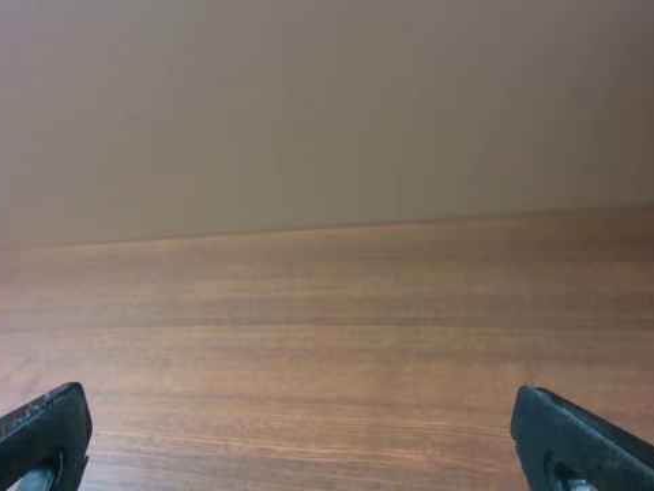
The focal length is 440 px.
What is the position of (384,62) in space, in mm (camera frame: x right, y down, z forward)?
(67, -213, 514)

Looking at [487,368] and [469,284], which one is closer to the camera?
[487,368]

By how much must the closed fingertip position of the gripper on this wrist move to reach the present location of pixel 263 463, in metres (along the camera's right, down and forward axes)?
(-0.040, 0.115, 0.207)

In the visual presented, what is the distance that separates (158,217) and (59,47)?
0.848 feet

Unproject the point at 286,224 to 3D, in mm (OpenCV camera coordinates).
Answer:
(-59, -31, 640)

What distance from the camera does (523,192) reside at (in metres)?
0.567

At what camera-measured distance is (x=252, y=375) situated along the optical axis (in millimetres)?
381

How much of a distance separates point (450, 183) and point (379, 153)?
9.9 cm

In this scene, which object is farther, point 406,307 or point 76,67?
point 76,67

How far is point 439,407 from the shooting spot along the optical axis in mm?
326

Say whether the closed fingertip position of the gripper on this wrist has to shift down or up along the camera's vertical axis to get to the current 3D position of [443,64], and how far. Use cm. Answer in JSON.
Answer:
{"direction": "up", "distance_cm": 24.1}

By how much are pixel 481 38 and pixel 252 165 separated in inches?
12.48

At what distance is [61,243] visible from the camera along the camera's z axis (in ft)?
2.361

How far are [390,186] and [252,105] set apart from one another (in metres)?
0.206

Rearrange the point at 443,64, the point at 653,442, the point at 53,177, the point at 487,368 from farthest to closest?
the point at 53,177 > the point at 443,64 > the point at 487,368 > the point at 653,442

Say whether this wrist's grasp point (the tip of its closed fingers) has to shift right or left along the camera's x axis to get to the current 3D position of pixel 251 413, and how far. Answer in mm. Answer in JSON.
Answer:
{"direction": "left", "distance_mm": 55}

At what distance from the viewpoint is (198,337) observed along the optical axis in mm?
441

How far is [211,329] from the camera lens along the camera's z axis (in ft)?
1.485

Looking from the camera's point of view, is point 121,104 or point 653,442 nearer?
point 653,442

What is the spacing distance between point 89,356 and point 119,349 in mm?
31

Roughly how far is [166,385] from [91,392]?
71 millimetres

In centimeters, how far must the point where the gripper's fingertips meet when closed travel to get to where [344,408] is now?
25.8

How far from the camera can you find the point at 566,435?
0.079 m

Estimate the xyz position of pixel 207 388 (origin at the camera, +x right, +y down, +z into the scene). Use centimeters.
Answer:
(-10.2, 12.2, 37.4)

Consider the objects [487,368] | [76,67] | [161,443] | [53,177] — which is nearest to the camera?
[161,443]

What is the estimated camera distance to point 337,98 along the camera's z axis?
543 millimetres

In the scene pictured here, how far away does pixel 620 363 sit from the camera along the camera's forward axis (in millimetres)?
340
